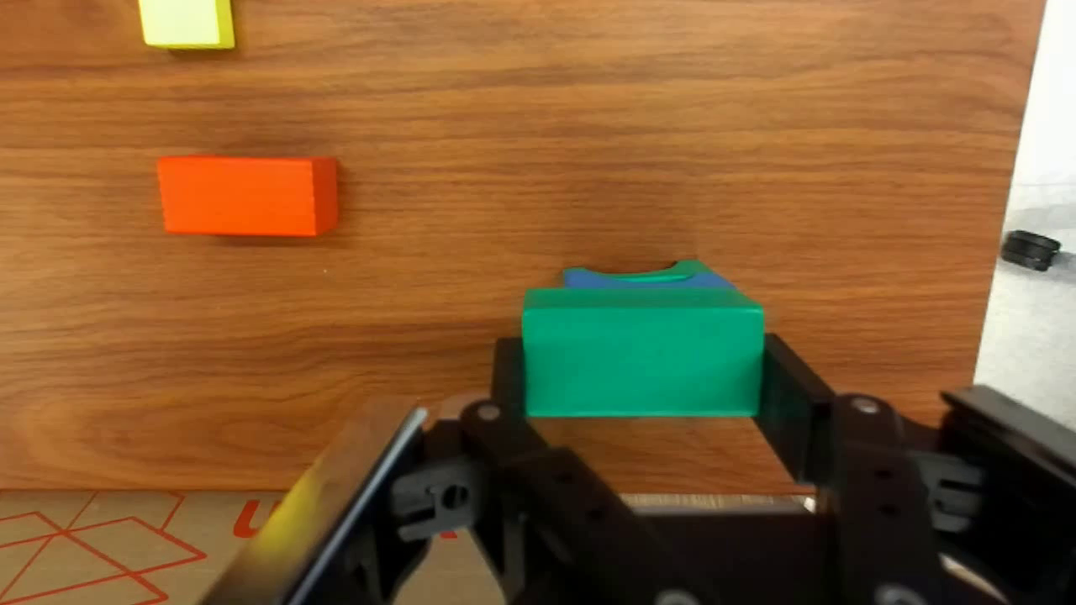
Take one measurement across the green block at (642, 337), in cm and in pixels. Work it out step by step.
Physical size ≈ 3.4 cm
Edges: (642, 289), (642, 416)
Size in pixels = 416 - 289 = 127 px
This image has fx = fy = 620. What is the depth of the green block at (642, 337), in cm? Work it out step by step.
Depth = focal length × physical size / size in pixels = 620 × 3.4 / 127 = 16.6 cm
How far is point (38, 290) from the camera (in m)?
0.287
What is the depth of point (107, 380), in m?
0.298
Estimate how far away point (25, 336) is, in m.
0.293
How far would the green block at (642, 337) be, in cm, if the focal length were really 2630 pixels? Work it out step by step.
Depth = focal length × physical size / size in pixels = 2630 × 3.4 / 127 = 70.4 cm
